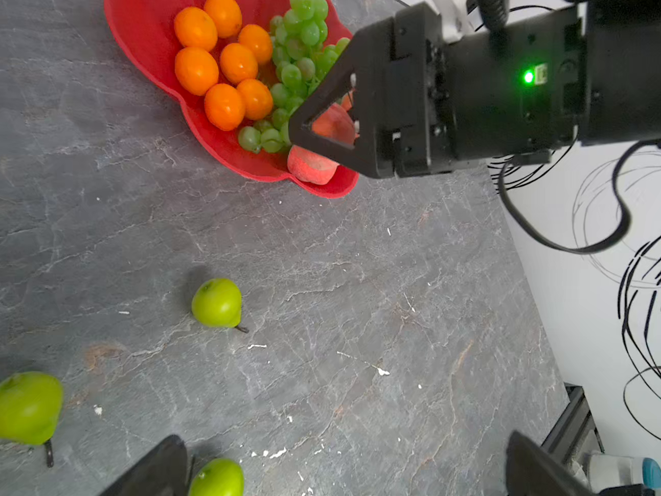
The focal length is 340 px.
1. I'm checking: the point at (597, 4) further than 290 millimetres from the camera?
No.
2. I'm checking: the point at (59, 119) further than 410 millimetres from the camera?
No.
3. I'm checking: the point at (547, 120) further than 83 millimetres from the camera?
Yes.
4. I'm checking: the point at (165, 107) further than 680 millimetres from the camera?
No.
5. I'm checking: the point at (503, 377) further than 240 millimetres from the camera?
Yes.
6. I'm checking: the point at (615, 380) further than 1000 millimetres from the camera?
No.
